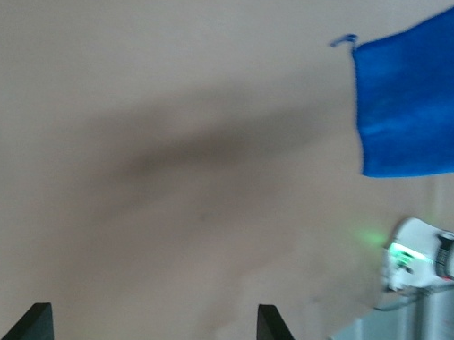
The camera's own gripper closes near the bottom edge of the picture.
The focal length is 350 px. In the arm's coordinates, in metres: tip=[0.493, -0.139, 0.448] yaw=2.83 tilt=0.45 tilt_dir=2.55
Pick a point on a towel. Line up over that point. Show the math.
Towel: pixel (412, 101)
Going straight down, the gripper lands at: (52, 182)
Error right in the picture ~ 0.295 m
Error up in the picture ~ 0.108 m
Picture right, in the arm's axes = (cos(yaw), sin(yaw)) = (cos(2.83), sin(2.83)) = (-0.952, 0.307)
Picture up, in the arm's axes = (-sin(yaw), cos(yaw)) = (-0.307, -0.952)
Move = error right * picture right + error up * picture up = 0.295 * (-0.952, 0.307) + 0.108 * (-0.307, -0.952) = (-0.314, -0.012) m
Target = tip + move = (0.493, -0.139) + (-0.314, -0.012) = (0.179, -0.151) m
Distance to move = sqrt((-0.314)**2 + (-0.012)**2) = 0.314 m
Lined up before moving (within 0.02 m)? 0.314 >= 0.02, so no
